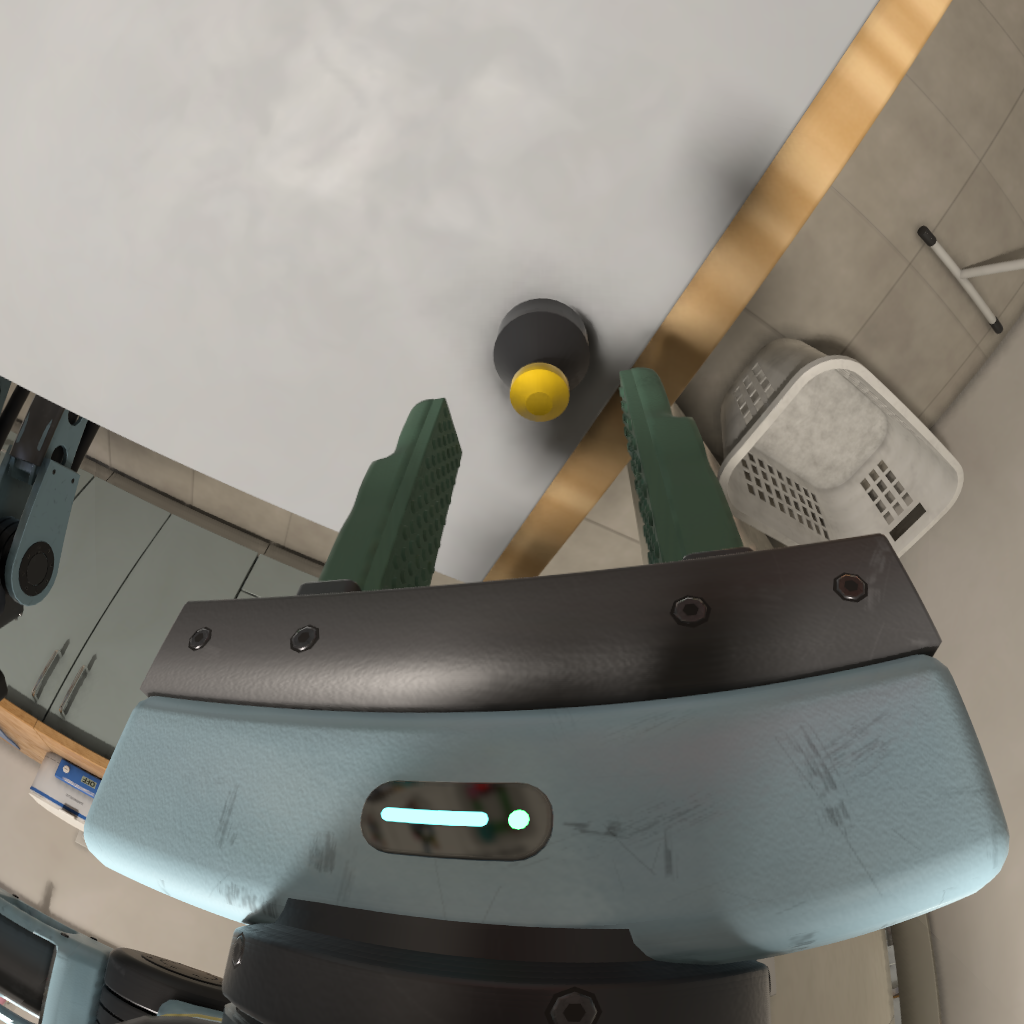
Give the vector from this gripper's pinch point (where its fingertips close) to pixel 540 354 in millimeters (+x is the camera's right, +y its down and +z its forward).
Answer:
(2, -22, 13)

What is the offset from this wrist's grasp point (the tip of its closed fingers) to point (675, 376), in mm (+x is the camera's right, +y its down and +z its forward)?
(60, -27, 56)

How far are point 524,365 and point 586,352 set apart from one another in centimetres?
2.6

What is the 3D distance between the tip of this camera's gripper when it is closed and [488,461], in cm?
8.3

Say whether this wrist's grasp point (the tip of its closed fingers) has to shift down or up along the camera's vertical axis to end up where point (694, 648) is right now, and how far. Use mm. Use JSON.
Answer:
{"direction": "down", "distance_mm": 43}

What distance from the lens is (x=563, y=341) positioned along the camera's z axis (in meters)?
0.167

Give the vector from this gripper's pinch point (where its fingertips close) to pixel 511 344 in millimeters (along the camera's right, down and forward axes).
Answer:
(-7, -27, 20)

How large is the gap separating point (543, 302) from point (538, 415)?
50 millimetres

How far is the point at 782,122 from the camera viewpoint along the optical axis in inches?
5.09

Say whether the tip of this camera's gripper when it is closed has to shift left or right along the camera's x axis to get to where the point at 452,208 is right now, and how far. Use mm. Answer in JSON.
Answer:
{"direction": "left", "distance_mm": 28}

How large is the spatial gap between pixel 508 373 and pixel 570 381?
2.1cm

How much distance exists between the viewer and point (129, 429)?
0.753ft

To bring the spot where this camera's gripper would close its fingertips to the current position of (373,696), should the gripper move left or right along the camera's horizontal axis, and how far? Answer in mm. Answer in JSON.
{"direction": "left", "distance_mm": 23}

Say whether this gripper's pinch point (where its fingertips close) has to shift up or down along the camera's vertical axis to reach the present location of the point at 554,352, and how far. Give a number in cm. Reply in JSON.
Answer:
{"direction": "up", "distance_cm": 2.3}

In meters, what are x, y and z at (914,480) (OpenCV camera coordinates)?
(0.967, -0.076, 1.020)

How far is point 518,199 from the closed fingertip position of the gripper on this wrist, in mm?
78

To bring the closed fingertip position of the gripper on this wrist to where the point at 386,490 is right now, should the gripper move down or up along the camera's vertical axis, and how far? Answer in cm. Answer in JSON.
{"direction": "down", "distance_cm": 2.4}

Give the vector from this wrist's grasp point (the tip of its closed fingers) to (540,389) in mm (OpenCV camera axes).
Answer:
(1, -7, 2)

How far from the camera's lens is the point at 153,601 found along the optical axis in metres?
1.133

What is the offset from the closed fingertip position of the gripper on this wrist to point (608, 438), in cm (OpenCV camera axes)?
(3.5, -0.4, 7.8)
